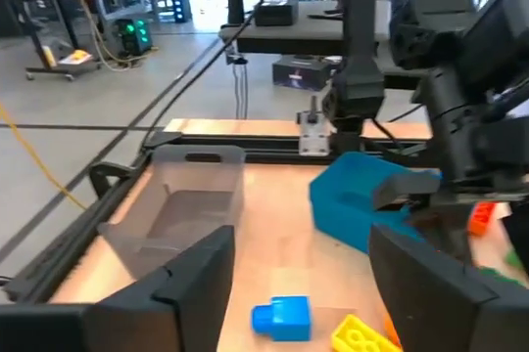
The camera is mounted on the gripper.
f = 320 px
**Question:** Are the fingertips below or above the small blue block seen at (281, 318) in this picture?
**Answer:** Above.

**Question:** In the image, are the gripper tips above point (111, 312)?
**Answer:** Yes.

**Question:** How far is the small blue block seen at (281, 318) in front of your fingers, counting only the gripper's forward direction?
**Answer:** 14.4 centimetres.

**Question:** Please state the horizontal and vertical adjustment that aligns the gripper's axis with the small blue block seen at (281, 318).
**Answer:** Right: 0.1 centimetres and down: 17.5 centimetres.

